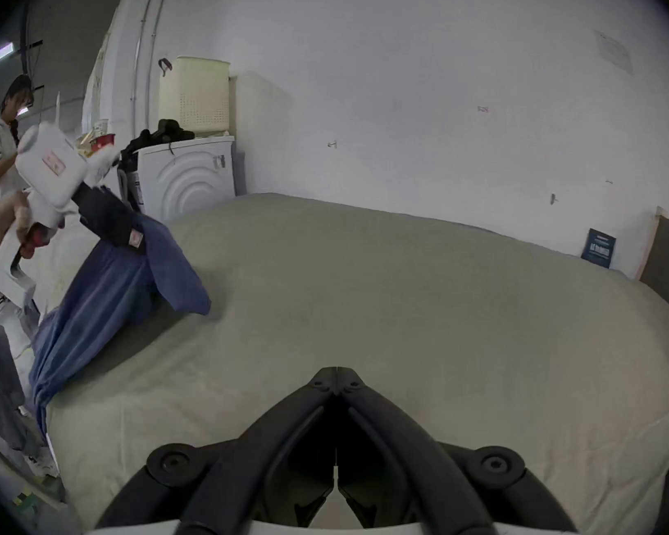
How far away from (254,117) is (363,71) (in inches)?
26.84

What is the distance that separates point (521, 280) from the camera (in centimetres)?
41.9

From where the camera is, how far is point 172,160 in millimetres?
831

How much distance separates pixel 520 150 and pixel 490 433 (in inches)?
36.02

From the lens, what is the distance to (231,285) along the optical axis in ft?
1.31

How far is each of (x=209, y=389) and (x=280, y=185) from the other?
46.20 inches

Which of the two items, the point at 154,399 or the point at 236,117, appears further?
the point at 236,117

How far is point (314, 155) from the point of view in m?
1.04

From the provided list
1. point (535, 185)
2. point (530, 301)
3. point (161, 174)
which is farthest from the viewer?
point (161, 174)

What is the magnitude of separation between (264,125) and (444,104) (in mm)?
927

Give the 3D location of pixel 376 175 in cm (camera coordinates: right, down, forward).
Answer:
(18.1, -39.5, 94.0)

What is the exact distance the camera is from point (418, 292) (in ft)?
1.27

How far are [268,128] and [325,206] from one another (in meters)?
0.62

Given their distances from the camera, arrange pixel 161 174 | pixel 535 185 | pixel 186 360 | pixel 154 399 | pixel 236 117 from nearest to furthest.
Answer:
pixel 154 399, pixel 186 360, pixel 535 185, pixel 161 174, pixel 236 117

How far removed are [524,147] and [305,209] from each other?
88.9cm

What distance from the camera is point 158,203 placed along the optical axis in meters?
0.83

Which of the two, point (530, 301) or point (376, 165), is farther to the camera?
point (376, 165)

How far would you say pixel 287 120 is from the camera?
1.03 meters

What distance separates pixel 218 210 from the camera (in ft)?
2.96

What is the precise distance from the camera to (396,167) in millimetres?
883

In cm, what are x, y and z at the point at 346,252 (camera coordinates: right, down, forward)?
(2.7, -3.3, 52.6)

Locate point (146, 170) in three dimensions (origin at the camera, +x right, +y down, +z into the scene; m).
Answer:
(-0.811, -0.414, 0.728)

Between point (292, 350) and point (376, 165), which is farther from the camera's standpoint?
point (376, 165)
